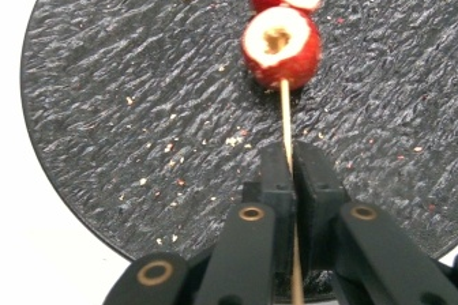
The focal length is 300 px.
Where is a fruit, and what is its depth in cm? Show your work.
Pixel: (280, 37)
Edges: (243, 48), (319, 48)
Span in pixels = 319 - 243 = 76 px
Real span ≈ 2.6 cm
Depth = focal length × real span / span in pixels = 300 × 2.6 / 76 = 10.3 cm
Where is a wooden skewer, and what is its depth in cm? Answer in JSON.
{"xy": [284, 85], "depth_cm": 10.1}
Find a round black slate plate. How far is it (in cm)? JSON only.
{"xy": [151, 117], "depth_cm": 12.1}
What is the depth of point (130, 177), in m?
0.11
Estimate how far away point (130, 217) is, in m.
0.10
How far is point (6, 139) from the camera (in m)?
0.13
